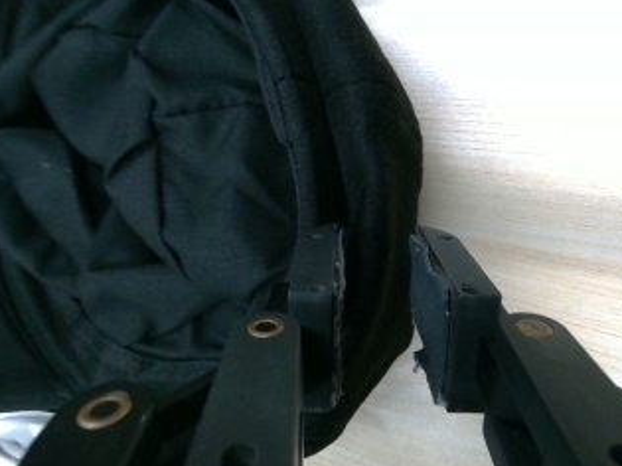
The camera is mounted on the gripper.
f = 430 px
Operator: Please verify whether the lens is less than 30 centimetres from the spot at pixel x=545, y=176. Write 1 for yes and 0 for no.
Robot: 1
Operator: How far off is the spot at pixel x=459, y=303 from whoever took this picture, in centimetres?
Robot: Along the camera's viewing axis, the spot at pixel x=459, y=303 is 7.2 centimetres out.
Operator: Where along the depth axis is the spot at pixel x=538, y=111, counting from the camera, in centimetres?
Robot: The camera is separated from the spot at pixel x=538, y=111 by 14.1 centimetres.
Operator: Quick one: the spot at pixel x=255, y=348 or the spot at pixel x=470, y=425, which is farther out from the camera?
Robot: Looking at the spot at pixel x=470, y=425 and the spot at pixel x=255, y=348, the one further back is the spot at pixel x=470, y=425.
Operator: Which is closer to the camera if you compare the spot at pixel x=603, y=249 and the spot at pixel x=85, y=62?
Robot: Between the spot at pixel x=603, y=249 and the spot at pixel x=85, y=62, the lens is nearest to the spot at pixel x=603, y=249.
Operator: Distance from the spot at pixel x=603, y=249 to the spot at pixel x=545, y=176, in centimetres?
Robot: The Euclidean distance from the spot at pixel x=545, y=176 to the spot at pixel x=603, y=249 measures 3.0 centimetres.
